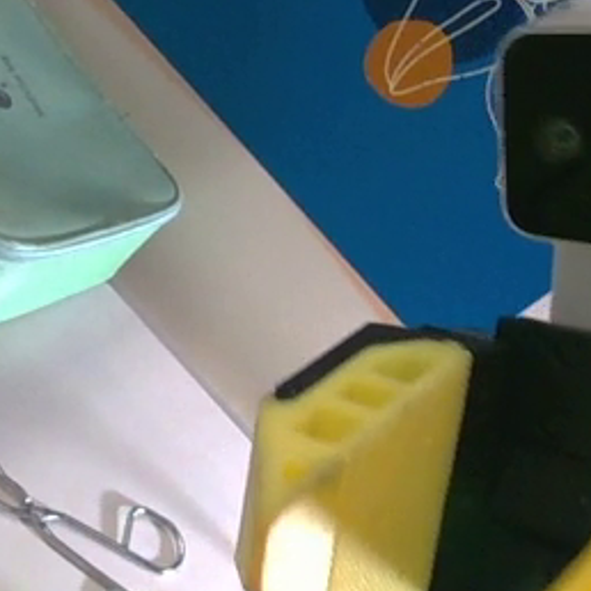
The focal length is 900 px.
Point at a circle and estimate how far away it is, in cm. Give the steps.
Position in the image: (411, 53)
Opposite edges: (365, 64), (452, 64)
Size in the image = 452 − 365 = 87 px
Physical size ≈ 6.0 cm
Depth = focal length × physical size / size in the image = 900 × 6.0 / 87 = 62.1 cm
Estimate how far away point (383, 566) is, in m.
0.165
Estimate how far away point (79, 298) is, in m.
0.664
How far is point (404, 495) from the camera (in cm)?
16.4
